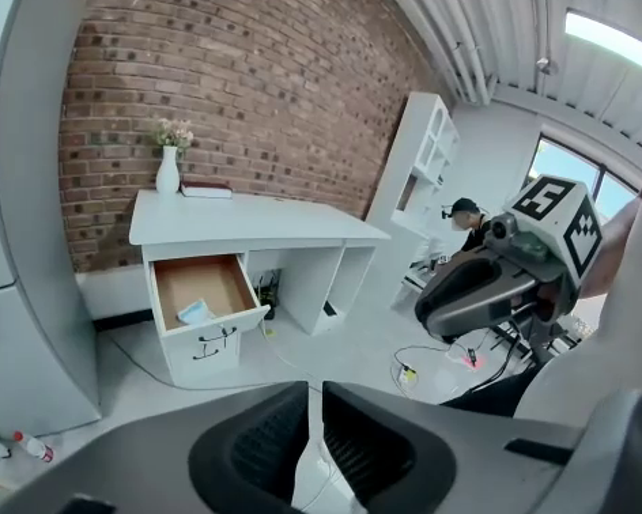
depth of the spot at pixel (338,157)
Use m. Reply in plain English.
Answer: Relative to the camera, the spot at pixel (338,157) sits at a depth of 1.661 m.
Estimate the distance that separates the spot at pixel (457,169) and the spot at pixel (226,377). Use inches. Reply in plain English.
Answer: Between the spot at pixel (457,169) and the spot at pixel (226,377), the distance is 143.0 in.
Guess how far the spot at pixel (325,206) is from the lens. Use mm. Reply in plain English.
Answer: The spot at pixel (325,206) is at a depth of 1690 mm.
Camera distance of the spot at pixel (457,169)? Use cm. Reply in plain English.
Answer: Along the camera's viewing axis, the spot at pixel (457,169) is 264.8 cm out.
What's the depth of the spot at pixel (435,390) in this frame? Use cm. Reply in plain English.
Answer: The spot at pixel (435,390) has a depth from the camera of 124.9 cm.
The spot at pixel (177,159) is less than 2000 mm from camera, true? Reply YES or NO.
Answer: YES.
